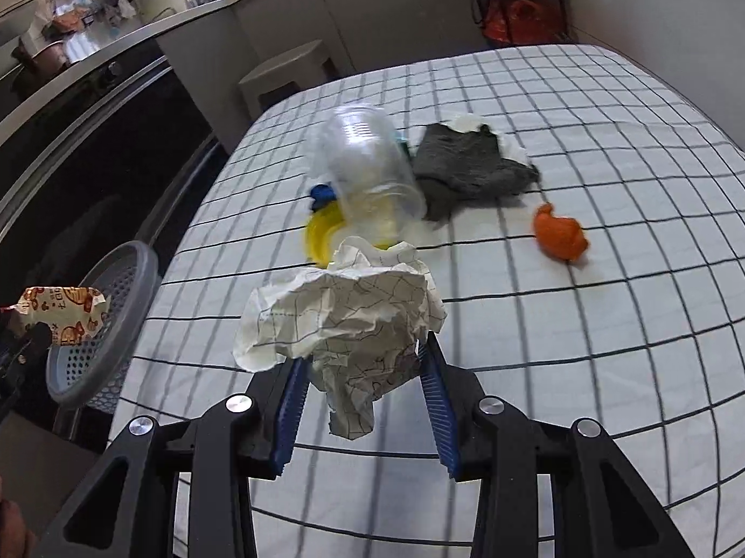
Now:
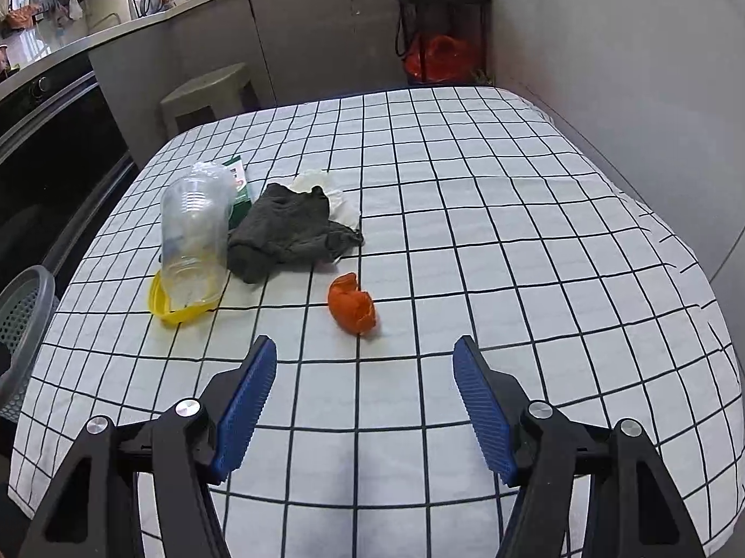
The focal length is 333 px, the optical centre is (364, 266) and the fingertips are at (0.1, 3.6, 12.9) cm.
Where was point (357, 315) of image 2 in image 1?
[571, 239]
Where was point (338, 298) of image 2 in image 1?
[546, 224]
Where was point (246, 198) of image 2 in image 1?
[403, 140]
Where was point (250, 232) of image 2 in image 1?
[430, 166]
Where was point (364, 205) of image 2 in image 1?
[526, 146]
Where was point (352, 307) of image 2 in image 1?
[564, 231]
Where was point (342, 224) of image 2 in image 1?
[515, 161]
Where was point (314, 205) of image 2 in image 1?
[483, 143]
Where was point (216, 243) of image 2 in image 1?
[403, 174]
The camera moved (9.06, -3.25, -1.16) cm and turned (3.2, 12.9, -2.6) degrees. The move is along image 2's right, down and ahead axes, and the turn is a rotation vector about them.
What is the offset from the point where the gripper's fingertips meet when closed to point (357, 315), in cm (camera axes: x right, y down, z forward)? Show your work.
In image 1: (571, 239)
Lens distortion: too large to triangulate
Depth by eye ≈ 21.2 cm
Right of the camera = (x - centre x) × depth / focal length = (357 - 364) × 21.2 / 333 = -0.4 cm
Down from the camera = (y - centre y) × depth / focal length = (315 - 266) × 21.2 / 333 = 3.1 cm
From the fingertips = (right, down, depth) - fingertips = (-0.4, 3.1, 21.2) - (0.1, 3.6, 12.9) = (-0.5, -0.5, 8.3) cm
Between the fingers? no
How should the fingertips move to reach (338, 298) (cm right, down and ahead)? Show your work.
In image 1: (546, 224)
Lens distortion: too large to triangulate
Depth by eye ≈ 21.9 cm
Right of the camera = (x - centre x) × depth / focal length = (338 - 364) × 21.9 / 333 = -1.7 cm
Down from the camera = (y - centre y) × depth / focal length = (298 - 266) × 21.9 / 333 = 2.1 cm
From the fingertips = (right, down, depth) - fingertips = (-1.7, 2.1, 21.9) - (0.1, 3.6, 12.9) = (-1.8, -1.5, 9.0) cm
Between the fingers? no
